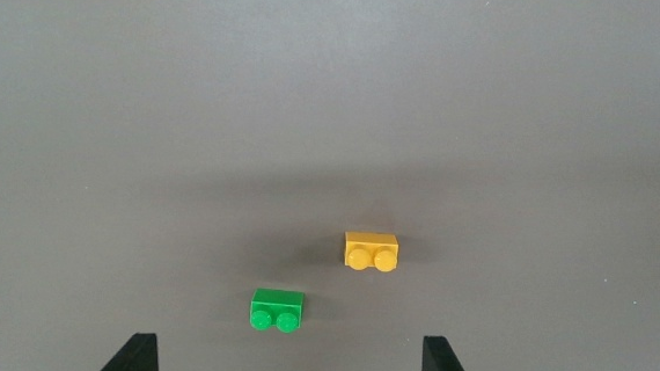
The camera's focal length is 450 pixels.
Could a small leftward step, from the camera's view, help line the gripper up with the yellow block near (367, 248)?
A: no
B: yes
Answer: A
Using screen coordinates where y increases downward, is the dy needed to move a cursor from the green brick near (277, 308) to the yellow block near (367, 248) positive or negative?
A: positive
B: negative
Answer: B
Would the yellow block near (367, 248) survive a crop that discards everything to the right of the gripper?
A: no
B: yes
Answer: A
